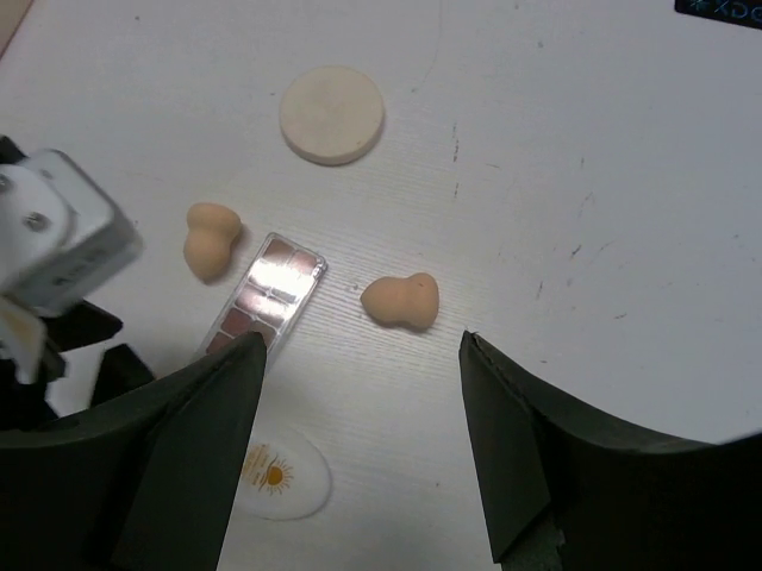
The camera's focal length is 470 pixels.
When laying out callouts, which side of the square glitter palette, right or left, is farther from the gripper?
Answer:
left
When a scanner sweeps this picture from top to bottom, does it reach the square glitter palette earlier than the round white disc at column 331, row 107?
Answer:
no
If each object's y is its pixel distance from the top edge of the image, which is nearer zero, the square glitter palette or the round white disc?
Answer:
the round white disc
